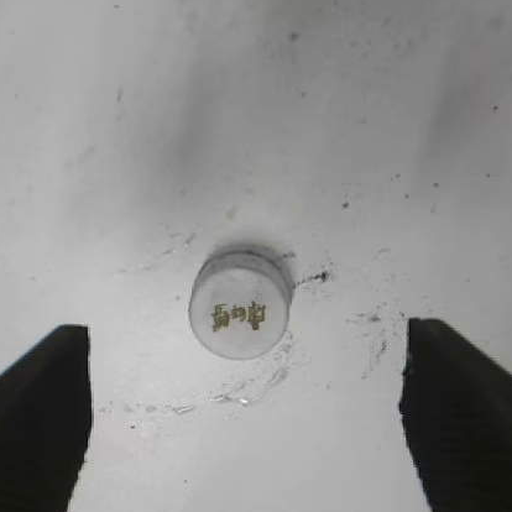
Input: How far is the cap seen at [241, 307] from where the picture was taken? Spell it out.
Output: seventeen centimetres
